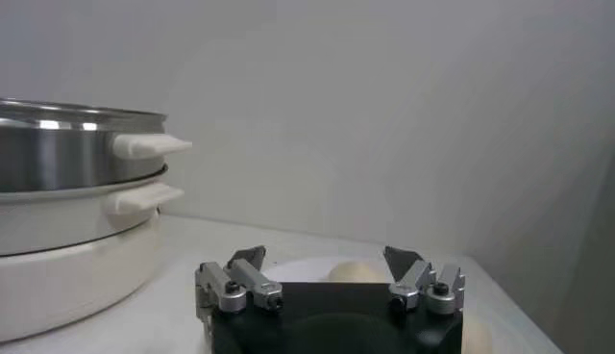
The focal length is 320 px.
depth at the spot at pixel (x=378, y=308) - 14.7 centimetres
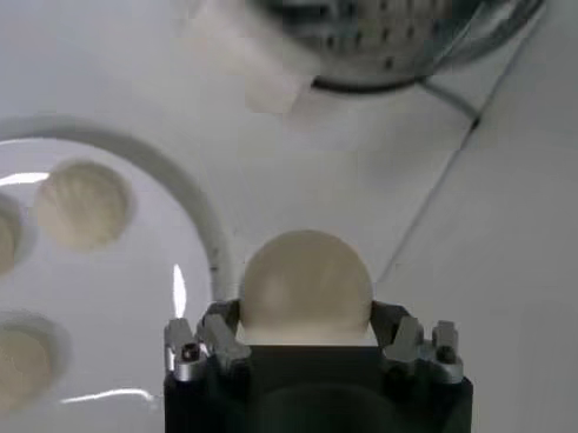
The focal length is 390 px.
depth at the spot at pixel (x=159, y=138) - 43.7 centimetres
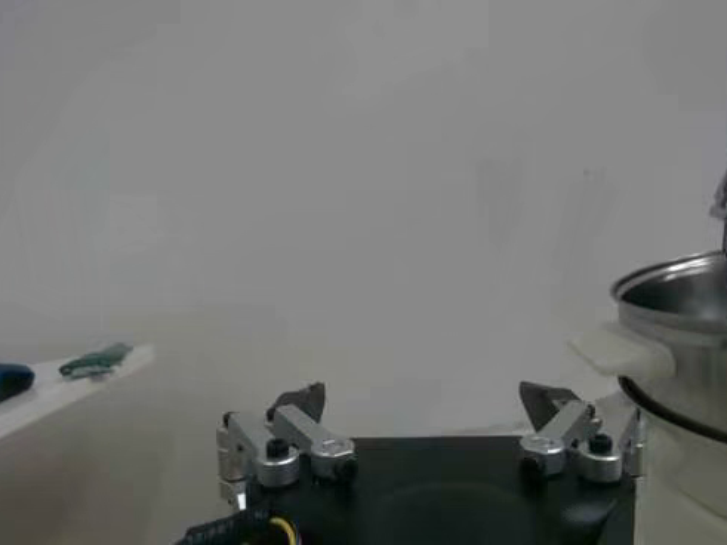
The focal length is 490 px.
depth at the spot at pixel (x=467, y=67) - 60.0 centimetres
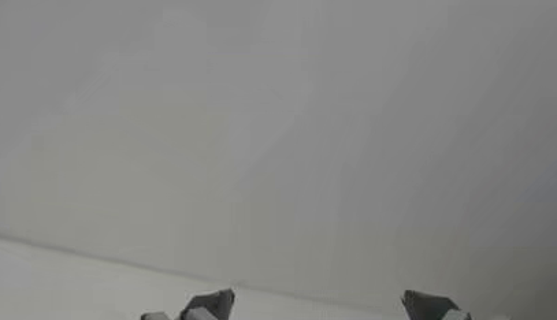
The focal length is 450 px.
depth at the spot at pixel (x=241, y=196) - 53.6 centimetres
